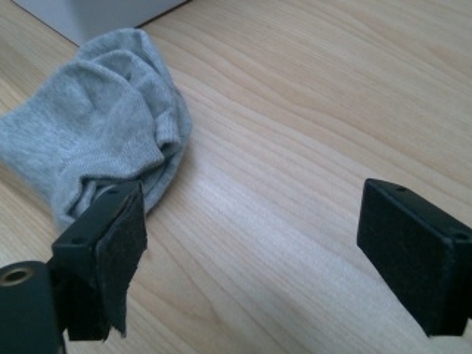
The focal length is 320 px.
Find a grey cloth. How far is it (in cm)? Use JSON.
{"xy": [95, 134], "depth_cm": 15.4}
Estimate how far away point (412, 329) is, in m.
0.127
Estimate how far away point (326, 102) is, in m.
0.196
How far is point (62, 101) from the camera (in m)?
0.154
